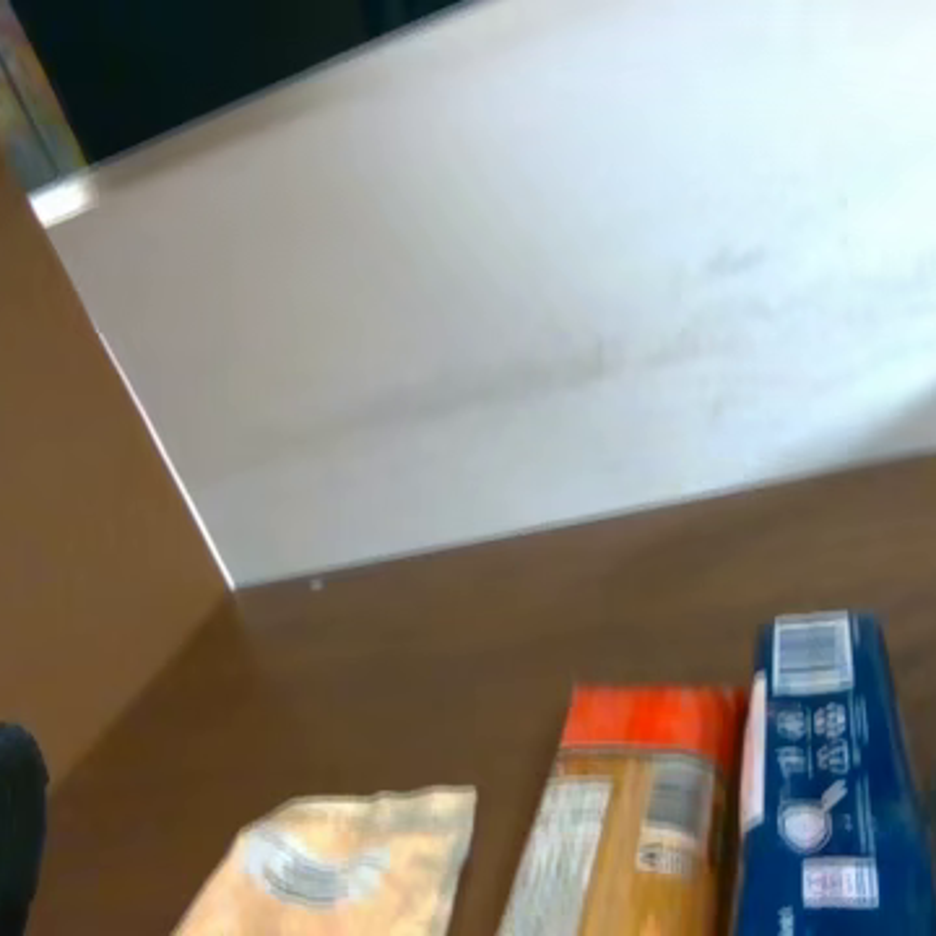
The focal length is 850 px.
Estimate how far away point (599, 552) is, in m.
0.64
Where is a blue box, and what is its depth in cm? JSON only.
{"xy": [835, 859], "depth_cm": 26.4}
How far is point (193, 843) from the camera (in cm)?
48.9
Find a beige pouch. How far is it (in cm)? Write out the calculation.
Location: (339, 869)
Edges: (222, 861), (461, 861)
Apparent size = 461 - 222 = 239 px
Actual size: about 11.6 cm
Depth = focal length * actual size / apparent size = 850 * 11.6 / 239 = 41.3 cm
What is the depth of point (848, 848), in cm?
26.6
